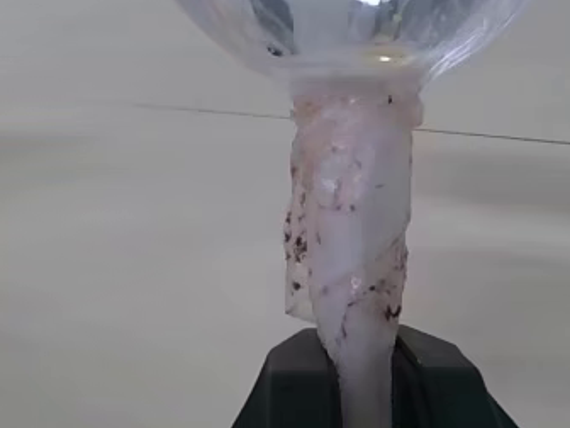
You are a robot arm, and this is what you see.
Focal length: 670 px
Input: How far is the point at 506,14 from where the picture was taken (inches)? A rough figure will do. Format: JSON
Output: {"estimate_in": 4}
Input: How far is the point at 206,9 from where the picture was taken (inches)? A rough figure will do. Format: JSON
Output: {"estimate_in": 4}
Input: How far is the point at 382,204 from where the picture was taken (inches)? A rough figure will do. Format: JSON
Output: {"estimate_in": 3}
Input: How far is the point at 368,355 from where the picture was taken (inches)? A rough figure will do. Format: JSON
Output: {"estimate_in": 3}
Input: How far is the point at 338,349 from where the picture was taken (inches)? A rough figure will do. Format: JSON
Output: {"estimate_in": 3}
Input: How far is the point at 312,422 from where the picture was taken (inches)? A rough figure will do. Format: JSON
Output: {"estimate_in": 3}
